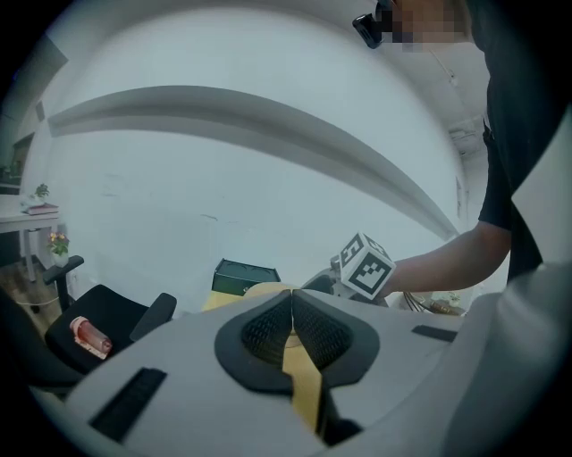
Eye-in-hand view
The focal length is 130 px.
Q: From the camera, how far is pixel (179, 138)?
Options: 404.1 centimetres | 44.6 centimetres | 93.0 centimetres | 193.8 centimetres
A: 44.6 centimetres
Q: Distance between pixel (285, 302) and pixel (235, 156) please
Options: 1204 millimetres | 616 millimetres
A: 616 millimetres
